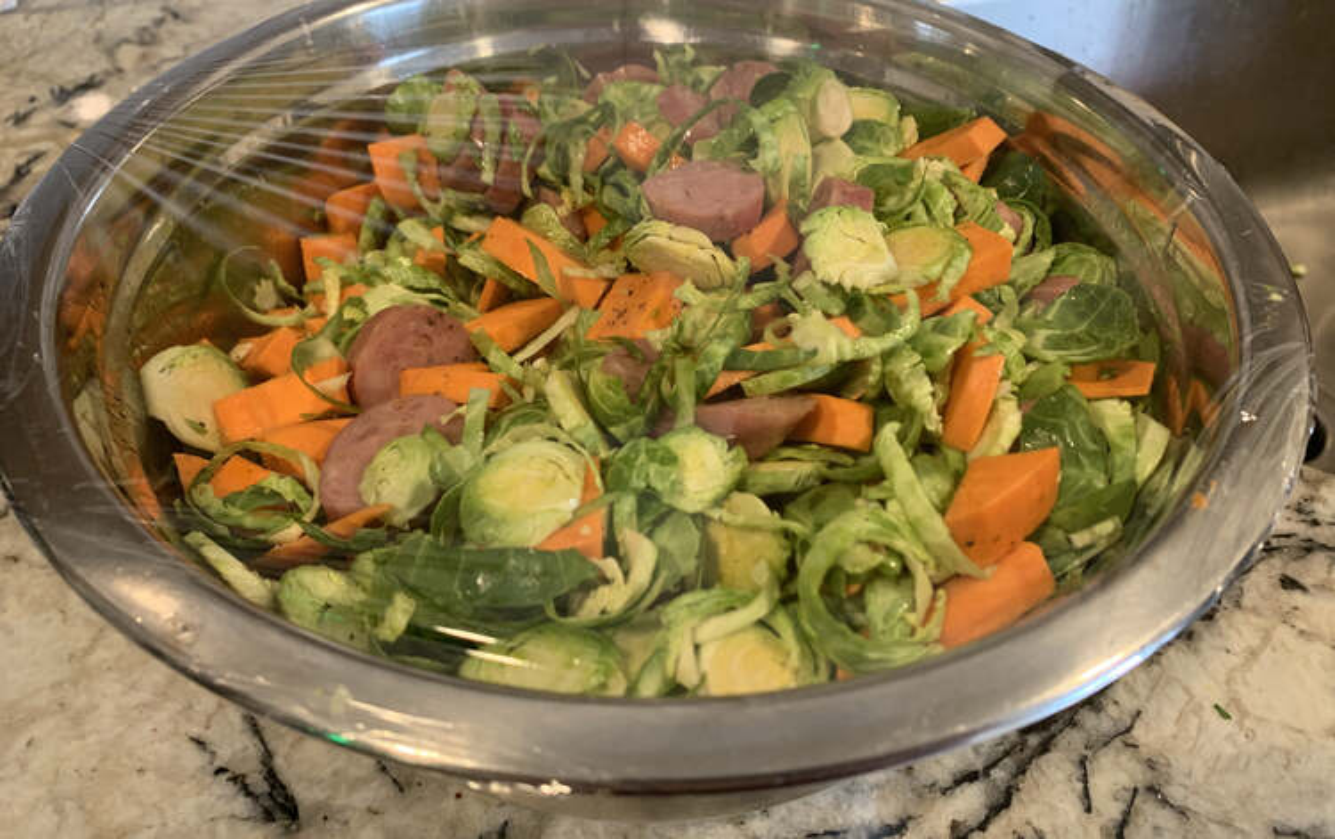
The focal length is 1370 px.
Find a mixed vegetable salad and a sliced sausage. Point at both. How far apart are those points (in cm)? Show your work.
Mixed vegetable salad: at (668, 390), depth ≈ 32.7 cm
Sliced sausage: at (374, 440), depth ≈ 33.2 cm
Gap across the image ≈ 7.2 cm
Depth gap = 33.2 - 32.7 = 0.5 cm
Total distance = √(gap across the image² + depth gap²) = √(7.2² + 0.5²) = 7.2 cm
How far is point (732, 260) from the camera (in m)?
0.357
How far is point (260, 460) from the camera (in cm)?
35.1
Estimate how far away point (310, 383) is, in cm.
36.2
